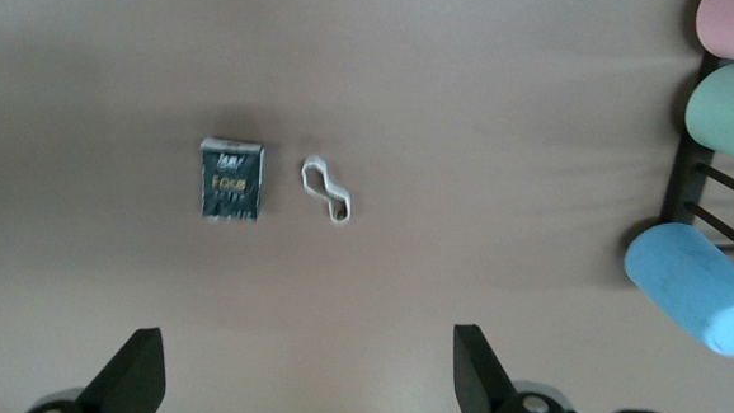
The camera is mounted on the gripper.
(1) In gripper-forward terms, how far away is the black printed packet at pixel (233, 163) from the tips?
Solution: 27.6 centimetres
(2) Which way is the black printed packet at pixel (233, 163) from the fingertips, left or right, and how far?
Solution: Left by 8.3 centimetres
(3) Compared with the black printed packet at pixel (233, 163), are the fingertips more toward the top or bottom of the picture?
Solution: Bottom
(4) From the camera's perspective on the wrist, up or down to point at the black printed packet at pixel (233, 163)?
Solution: Up
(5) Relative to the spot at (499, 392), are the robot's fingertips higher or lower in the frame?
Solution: Higher
